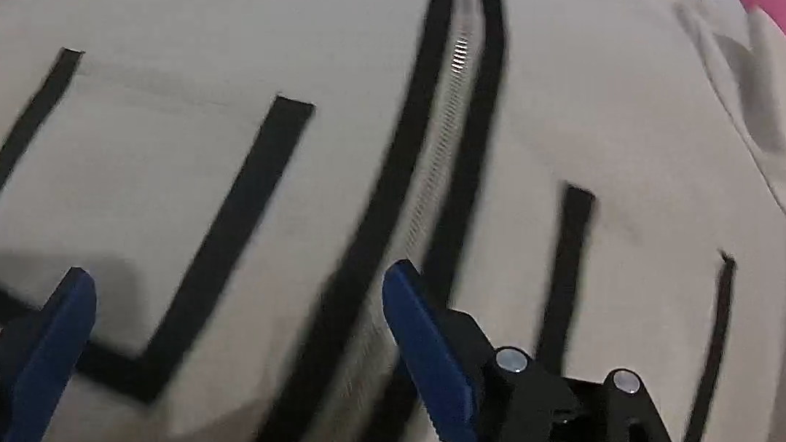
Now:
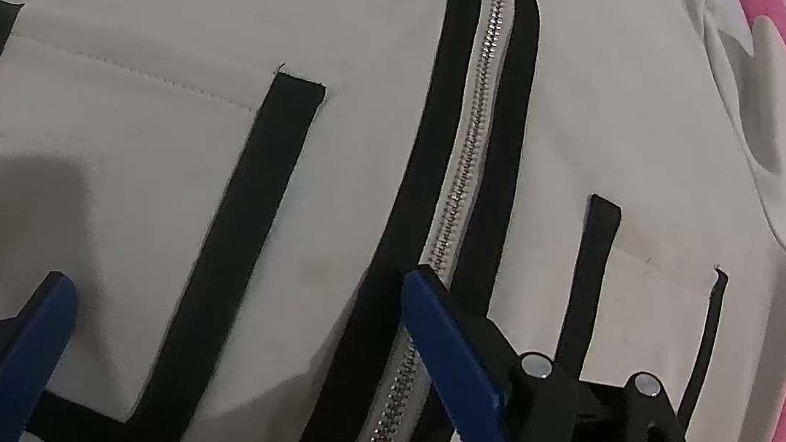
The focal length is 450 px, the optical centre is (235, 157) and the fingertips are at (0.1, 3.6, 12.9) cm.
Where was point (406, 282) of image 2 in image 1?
[382, 271]
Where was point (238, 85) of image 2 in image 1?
[246, 106]
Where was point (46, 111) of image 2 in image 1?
[96, 133]
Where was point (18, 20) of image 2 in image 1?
[80, 64]
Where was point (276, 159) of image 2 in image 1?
[271, 165]
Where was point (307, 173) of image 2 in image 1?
[294, 176]
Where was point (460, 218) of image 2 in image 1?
[431, 210]
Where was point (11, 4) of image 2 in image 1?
[75, 51]
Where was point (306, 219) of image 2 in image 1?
[291, 215]
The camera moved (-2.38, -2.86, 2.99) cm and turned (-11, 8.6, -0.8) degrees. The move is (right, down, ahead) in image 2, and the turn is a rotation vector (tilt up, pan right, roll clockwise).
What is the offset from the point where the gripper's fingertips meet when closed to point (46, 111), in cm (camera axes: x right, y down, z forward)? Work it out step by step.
Match in image 1: (96, 133)
Lens distortion: small
Corrected for the turn = (96, 133) rotated by (11, -8.6, 0.8) degrees = (13, 37)
Disparity in y = 37 - 111 = -74 px
Pixels from centre = 37 - 157 = -120 px
Depth = (focal length * move down - pixels from centre * move ahead) / disparity = (450 * (-2.86) - (-120) * 2.99) / (-74) = (-1287 - (-358.8)) / (-74) = -928.2 / (-74) = 12.5 cm
Right of the camera ≈ -5.7 cm
Down from the camera ≈ -1.4 cm
Offset = (right, down, depth) - fingertips = (-5.7, -1.4, 12.5) - (0.1, 3.6, 12.9) = (-5.8, -5.0, -0.4) cm
Between the fingers? no
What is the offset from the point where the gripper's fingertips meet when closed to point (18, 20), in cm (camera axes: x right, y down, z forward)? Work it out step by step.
Match in image 1: (80, 64)
Lens distortion: too large to triangulate
Depth ≈ 14.2 cm
Right of the camera ≈ -7.8 cm
Down from the camera ≈ -4.9 cm
Offset = (right, down, depth) - fingertips = (-7.8, -4.9, 14.2) - (0.1, 3.6, 12.9) = (-7.9, -8.5, 1.3) cm
Between the fingers? no
